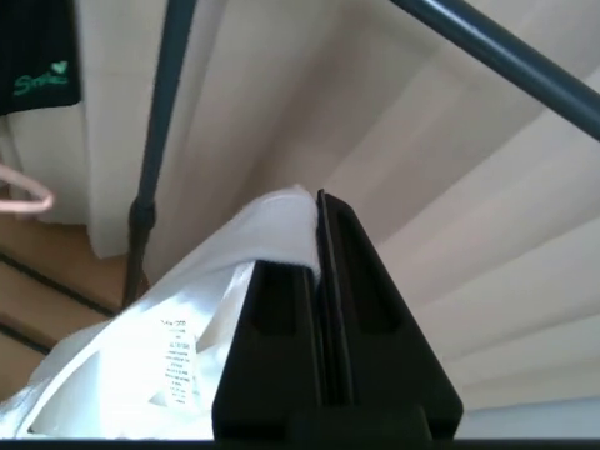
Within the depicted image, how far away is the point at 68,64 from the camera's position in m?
0.627

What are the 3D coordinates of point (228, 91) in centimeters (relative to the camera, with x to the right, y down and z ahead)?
(-11.1, -20.6, 62.0)

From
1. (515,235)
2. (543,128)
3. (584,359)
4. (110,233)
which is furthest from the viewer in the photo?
(110,233)

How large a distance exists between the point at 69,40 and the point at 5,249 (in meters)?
0.842

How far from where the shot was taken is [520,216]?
2.061 feet

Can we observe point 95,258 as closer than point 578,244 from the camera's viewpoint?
No

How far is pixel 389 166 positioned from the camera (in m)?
0.652

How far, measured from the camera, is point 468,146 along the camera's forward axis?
0.566 m

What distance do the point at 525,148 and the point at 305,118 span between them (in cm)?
31.5

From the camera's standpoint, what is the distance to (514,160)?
55.3 centimetres

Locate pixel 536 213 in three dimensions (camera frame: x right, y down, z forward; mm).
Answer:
(347, -18, 611)

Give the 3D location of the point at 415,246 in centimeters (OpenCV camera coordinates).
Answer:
(20.9, 3.9, 75.2)

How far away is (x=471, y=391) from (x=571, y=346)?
38.1 centimetres

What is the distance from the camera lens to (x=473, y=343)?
0.954 metres

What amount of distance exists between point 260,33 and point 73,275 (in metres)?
1.009

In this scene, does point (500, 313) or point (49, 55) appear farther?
point (500, 313)

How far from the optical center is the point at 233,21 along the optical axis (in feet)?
1.720

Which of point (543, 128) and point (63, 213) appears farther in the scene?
point (63, 213)

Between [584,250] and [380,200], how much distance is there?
0.314 m

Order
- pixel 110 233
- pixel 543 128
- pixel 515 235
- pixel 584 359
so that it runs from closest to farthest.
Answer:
pixel 543 128
pixel 515 235
pixel 584 359
pixel 110 233

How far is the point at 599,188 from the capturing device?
1.799 ft

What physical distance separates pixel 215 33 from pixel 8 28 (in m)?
0.273

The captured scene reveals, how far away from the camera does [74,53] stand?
619mm
